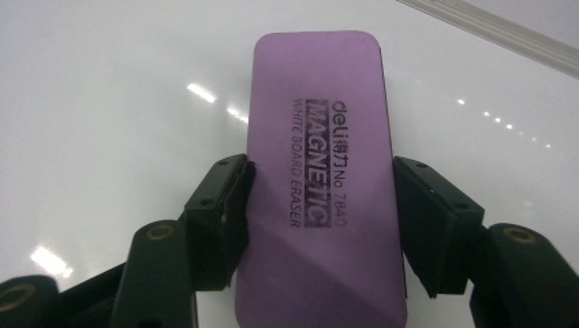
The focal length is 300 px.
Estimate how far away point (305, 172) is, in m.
0.087
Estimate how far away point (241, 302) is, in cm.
7.9
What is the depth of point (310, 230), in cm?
8.2
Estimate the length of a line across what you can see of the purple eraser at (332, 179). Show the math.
True size ≈ 4.0 cm
Edge pixels: (256, 179), (392, 179)
Size in the image = 392 − 256 = 136 px
